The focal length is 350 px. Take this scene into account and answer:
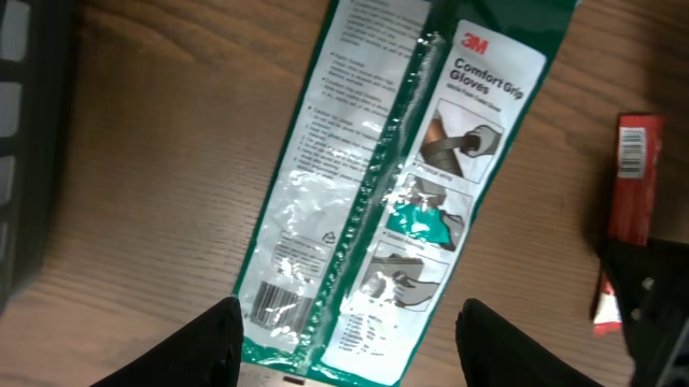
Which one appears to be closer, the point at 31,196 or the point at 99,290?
the point at 31,196

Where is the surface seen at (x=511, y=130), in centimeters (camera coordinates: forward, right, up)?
(22.3, 10.5, 4.1)

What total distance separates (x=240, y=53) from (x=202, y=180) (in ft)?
0.273

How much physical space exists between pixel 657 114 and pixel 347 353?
26.3cm

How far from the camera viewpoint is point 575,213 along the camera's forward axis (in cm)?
24.2

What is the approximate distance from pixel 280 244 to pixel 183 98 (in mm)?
109

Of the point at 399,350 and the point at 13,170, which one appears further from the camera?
the point at 399,350

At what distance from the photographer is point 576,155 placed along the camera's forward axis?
233 millimetres

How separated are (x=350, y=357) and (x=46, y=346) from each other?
0.219 meters

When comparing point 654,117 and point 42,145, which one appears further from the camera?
point 654,117

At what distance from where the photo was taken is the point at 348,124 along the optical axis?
0.693 feet

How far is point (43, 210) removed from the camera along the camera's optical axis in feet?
0.713

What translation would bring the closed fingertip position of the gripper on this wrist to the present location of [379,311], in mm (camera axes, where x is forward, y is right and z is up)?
(142, 23, -46)

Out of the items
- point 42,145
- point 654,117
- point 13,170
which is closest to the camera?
point 13,170

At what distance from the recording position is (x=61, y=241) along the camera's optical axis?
0.762 feet

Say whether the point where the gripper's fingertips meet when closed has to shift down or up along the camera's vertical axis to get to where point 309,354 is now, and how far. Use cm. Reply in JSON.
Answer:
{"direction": "down", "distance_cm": 7.8}

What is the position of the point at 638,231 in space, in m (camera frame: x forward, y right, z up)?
(0.233, 0.197, -0.026)

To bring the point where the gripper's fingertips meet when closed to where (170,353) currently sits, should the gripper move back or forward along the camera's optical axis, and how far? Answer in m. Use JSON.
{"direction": "back", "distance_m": 0.031}

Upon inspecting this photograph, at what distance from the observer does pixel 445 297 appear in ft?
0.831

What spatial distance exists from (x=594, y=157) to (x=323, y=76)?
0.618 feet

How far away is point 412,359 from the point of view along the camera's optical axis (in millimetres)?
253

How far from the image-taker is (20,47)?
0.161 metres

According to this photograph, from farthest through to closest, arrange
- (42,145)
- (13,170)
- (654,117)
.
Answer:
(654,117), (42,145), (13,170)

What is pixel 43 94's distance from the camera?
0.186 metres

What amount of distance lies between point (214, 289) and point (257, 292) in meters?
0.036

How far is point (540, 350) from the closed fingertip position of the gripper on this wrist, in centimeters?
4.8

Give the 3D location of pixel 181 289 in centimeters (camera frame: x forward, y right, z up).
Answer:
(24.4, -11.6, -6.7)
